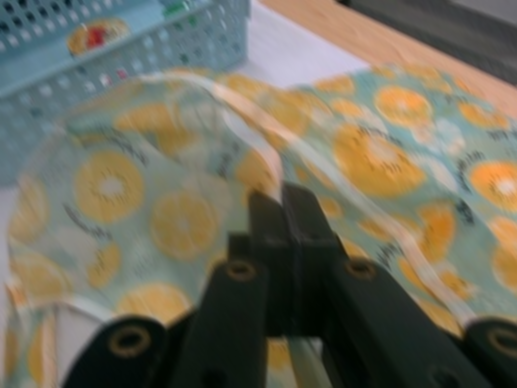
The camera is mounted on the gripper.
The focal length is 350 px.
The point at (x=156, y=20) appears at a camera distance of seventeen inches.
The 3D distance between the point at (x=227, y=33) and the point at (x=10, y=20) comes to ten inches.
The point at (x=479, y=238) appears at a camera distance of nine inches.
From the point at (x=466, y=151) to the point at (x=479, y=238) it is four inches.
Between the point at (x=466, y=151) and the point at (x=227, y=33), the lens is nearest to the point at (x=466, y=151).
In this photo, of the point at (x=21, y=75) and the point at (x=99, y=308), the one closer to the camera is the point at (x=99, y=308).
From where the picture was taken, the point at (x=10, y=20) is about fifteen inches away.
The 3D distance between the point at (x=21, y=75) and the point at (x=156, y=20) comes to seven inches.
